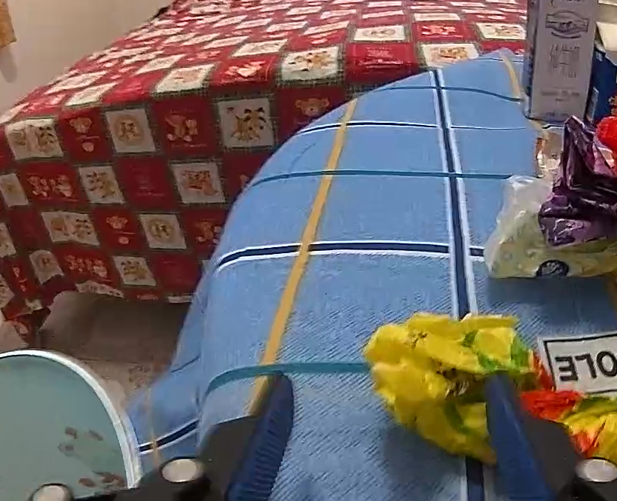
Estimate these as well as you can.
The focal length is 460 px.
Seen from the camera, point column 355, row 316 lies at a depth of 20 centimetres.
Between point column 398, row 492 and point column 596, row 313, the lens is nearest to point column 398, row 492.
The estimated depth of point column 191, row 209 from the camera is 77 centimetres.
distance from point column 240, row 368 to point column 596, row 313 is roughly 16 centimetres
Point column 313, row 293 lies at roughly 21 centimetres from the camera.
